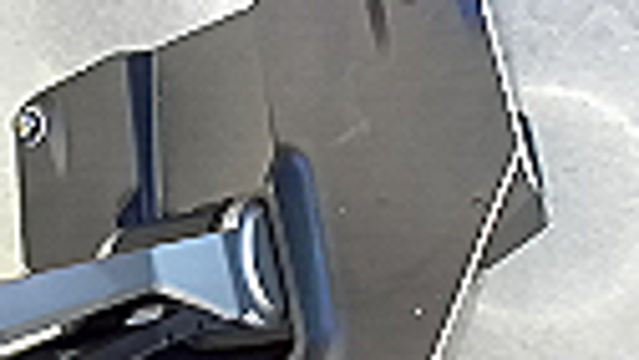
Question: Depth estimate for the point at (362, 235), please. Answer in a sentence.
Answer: The depth at the point at (362, 235) is 43.4 centimeters.

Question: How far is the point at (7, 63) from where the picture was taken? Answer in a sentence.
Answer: The point at (7, 63) lies at roughly 102.4 centimeters from the camera.

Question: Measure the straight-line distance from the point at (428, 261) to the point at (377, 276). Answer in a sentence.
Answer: distance from the point at (428, 261) to the point at (377, 276) is roughly 4.8 centimeters

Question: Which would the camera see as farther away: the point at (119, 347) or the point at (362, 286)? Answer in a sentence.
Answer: Comparing how far the point at (119, 347) and the point at (362, 286) are from the camera, the farther is the point at (362, 286).

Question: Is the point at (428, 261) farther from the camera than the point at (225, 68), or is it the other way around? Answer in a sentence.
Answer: Comparing how far the point at (428, 261) and the point at (225, 68) are from the camera, the farther is the point at (225, 68).

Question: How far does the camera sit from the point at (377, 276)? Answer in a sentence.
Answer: By my estimate, the point at (377, 276) is 42.4 centimeters from the camera.

